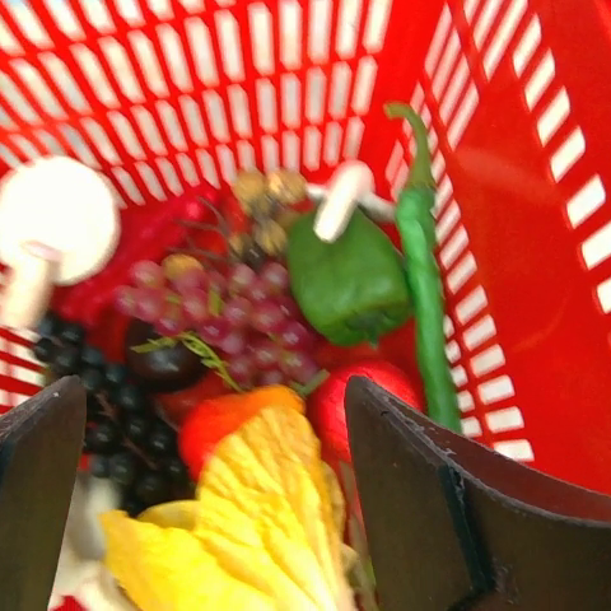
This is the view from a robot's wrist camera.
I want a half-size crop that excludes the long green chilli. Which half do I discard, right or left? right
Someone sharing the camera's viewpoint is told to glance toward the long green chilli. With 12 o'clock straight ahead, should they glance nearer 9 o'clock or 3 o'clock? 3 o'clock
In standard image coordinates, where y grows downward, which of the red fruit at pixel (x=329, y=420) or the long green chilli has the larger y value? the red fruit
